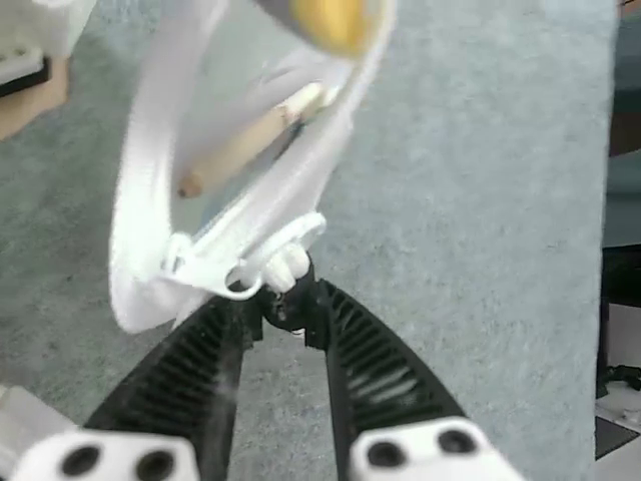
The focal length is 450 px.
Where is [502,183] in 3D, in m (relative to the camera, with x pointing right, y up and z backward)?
(0.168, 0.048, -0.410)

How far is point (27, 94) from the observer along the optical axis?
0.236m

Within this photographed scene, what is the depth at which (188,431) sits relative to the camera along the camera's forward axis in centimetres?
8.1

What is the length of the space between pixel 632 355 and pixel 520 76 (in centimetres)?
135.4

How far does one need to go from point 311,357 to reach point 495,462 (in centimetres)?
25.4

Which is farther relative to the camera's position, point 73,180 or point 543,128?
point 543,128

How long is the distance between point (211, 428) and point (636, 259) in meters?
1.695

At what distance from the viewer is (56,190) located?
24.4 centimetres

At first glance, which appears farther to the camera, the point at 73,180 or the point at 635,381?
the point at 635,381

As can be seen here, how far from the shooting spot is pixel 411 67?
356 mm

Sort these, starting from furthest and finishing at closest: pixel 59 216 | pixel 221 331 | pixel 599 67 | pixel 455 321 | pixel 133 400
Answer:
pixel 599 67 → pixel 455 321 → pixel 59 216 → pixel 221 331 → pixel 133 400

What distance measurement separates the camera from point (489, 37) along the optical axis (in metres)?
0.395

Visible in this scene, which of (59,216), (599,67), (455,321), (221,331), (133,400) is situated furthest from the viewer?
(599,67)

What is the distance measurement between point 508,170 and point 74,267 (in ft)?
1.164

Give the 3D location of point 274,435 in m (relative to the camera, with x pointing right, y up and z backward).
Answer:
(-0.027, -0.134, -0.309)

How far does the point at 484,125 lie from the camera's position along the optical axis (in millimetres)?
396

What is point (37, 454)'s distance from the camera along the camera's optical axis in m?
0.069

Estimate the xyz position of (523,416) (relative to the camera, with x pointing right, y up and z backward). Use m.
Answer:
(0.196, -0.168, -0.430)

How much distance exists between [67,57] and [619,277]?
5.470 ft

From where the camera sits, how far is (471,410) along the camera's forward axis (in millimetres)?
397

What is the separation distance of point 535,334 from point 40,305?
1.343ft

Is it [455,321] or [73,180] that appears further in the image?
[455,321]

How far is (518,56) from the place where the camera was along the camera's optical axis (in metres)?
0.414
